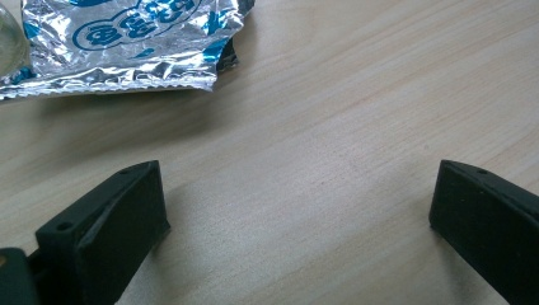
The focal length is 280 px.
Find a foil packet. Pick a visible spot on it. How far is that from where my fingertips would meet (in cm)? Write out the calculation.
Where the fingertips would meet: at (293, 170), depth ≈ 11.4 cm
Foil packet: at (113, 46), depth ≈ 12.6 cm
Ahead = object depth - fingertip depth = 12.6 - 11.4 = 1.2 cm
Right of the fingertips ≈ -8.1 cm
Down from the fingertips ≈ -5.6 cm
Straight-line distance = √(ahead² + right² + down²) = √(1.2² + (-8.1)² + (-5.6)²) = 9.9 cm
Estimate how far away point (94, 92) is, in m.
0.103
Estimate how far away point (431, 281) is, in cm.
8.9
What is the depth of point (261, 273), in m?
0.090
